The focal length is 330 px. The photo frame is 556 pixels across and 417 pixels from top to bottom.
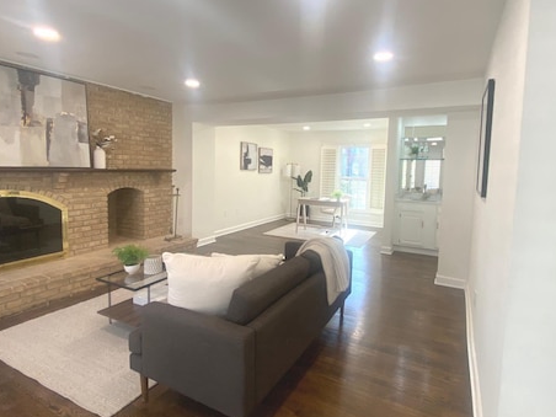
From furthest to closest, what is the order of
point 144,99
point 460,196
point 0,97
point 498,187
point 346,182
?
1. point 346,182
2. point 144,99
3. point 460,196
4. point 0,97
5. point 498,187

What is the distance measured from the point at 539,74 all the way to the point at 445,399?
1.96m

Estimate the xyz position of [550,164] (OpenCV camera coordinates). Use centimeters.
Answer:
(97, -16, 112)

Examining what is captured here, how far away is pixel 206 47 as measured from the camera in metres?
2.69

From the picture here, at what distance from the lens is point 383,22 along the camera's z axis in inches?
82.3

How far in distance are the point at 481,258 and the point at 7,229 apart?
4521mm

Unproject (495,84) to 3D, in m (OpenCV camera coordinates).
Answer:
(1.36, -0.78, 1.95)

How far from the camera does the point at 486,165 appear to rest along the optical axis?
210 cm

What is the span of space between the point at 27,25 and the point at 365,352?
11.7 feet

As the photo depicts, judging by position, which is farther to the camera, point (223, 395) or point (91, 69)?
point (91, 69)

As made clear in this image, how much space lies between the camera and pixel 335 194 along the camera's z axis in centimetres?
764

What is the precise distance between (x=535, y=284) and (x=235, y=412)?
4.74ft

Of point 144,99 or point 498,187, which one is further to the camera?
point 144,99

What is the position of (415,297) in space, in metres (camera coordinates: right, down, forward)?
(1.55, 0.98, 3.69)

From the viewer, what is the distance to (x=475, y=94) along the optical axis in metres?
3.30

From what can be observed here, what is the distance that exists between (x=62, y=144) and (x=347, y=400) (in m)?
3.94

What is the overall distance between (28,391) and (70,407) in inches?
14.0

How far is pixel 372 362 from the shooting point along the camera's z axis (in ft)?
8.16

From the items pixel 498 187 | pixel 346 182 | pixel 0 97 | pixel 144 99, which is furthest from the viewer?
pixel 346 182

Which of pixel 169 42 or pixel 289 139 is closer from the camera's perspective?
pixel 169 42

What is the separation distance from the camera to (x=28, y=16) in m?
2.21

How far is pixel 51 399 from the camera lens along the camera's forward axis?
6.76ft

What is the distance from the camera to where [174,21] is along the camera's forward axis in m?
2.20
